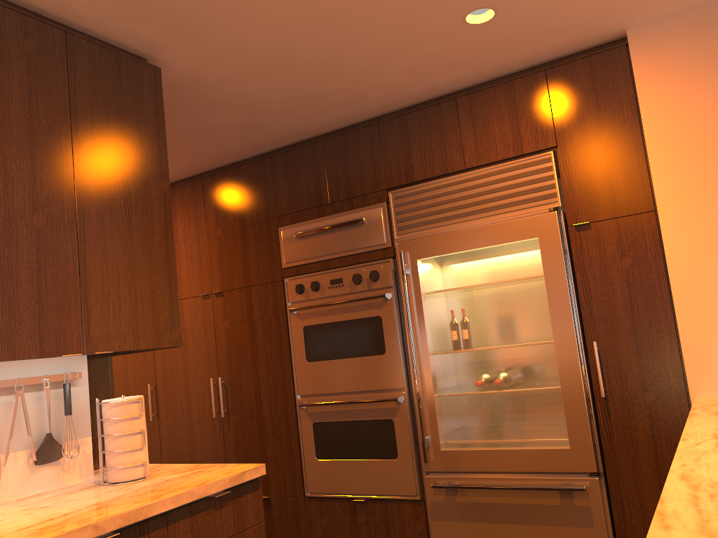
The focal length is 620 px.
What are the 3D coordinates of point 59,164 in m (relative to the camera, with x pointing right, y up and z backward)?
(-1.03, 0.36, -2.14)

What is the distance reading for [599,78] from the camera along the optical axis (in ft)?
9.64

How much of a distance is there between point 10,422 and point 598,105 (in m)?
2.79

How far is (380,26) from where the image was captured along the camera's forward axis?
257 centimetres

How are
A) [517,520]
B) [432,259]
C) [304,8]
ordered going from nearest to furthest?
[304,8] < [517,520] < [432,259]

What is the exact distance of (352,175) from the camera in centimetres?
362

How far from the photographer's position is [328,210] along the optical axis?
3690 millimetres

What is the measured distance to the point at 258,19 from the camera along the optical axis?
2410 millimetres

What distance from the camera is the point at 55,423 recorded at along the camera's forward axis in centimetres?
230

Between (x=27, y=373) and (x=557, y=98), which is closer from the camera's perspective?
(x=27, y=373)

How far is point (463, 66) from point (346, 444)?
2138mm

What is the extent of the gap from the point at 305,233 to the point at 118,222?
152cm

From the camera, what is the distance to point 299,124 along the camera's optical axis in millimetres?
3575

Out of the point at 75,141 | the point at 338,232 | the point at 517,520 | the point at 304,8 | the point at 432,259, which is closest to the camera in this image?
the point at 75,141

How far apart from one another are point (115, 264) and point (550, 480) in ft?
7.12

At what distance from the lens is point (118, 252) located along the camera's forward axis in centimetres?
229

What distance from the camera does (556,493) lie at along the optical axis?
293 cm

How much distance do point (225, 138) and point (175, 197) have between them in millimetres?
889

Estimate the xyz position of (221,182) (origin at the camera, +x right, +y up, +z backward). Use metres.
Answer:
(-0.92, 0.58, -4.14)

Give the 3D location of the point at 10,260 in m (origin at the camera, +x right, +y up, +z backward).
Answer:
(-1.09, 0.03, -1.94)

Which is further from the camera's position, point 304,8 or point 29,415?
point 304,8

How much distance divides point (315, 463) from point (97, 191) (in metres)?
2.10
